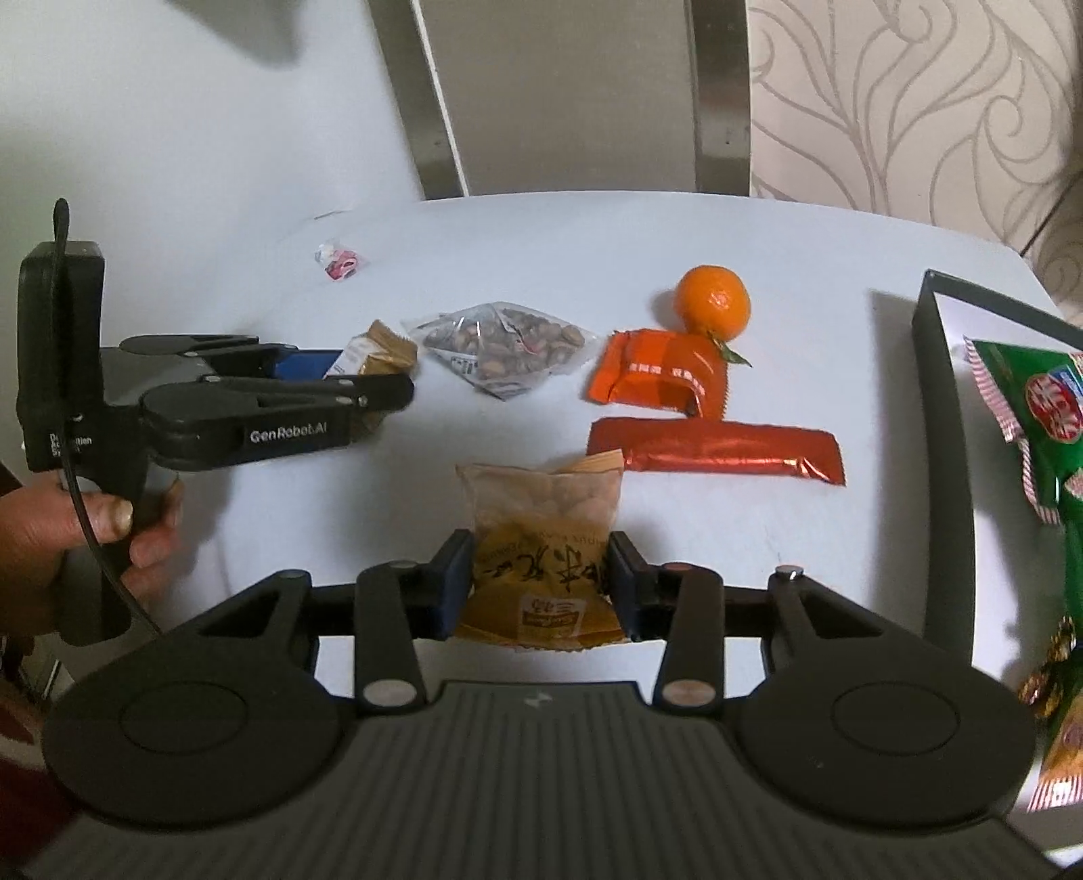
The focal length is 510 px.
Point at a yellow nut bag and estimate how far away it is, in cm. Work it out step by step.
Pixel: (539, 526)
Endpoints: (538, 471), (539, 647)
Span in pixels = sqrt((539 - 538)**2 + (647 - 471)**2) = 176 px
True span ~ 4.7 cm
Depth = focal length * true span / span in pixels = 510 * 4.7 / 176 = 13.6 cm
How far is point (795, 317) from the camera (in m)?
0.282
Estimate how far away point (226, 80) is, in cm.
43.5
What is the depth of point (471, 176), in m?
0.556
